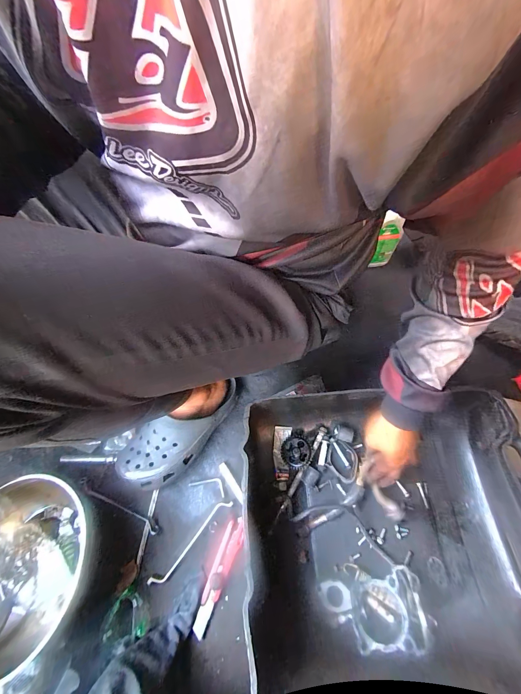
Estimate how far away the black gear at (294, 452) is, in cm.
53.0
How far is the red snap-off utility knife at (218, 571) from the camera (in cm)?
47.3
